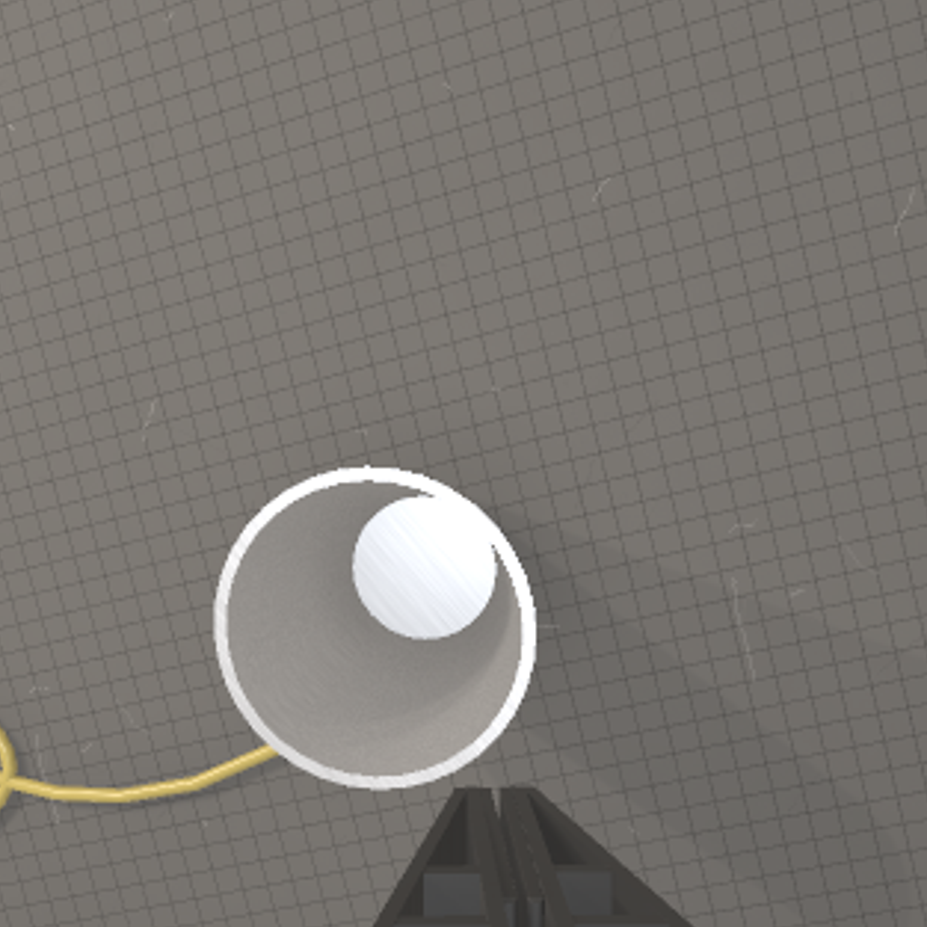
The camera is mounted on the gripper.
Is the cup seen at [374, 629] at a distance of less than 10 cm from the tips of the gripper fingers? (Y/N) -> N
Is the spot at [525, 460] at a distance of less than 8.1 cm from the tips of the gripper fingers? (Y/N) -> N
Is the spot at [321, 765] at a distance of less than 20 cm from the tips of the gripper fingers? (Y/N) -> Y
